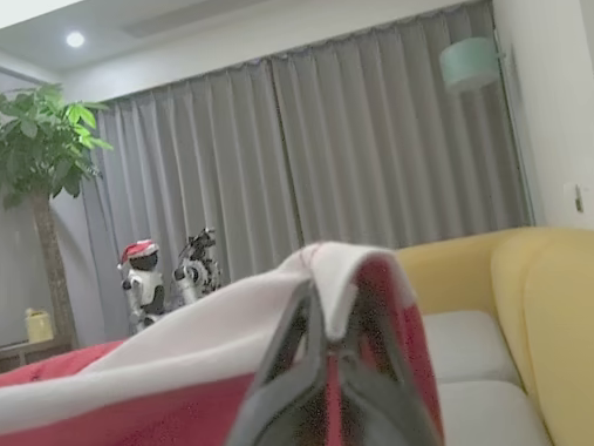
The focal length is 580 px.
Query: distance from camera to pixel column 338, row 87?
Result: 377 cm
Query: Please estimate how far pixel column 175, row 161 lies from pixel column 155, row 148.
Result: 18 cm
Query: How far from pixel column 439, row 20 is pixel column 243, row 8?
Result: 126 cm
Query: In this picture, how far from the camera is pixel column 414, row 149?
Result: 363 cm
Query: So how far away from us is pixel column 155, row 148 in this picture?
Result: 413 cm
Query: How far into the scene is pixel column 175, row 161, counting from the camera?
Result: 409 cm
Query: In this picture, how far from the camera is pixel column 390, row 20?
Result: 363 cm
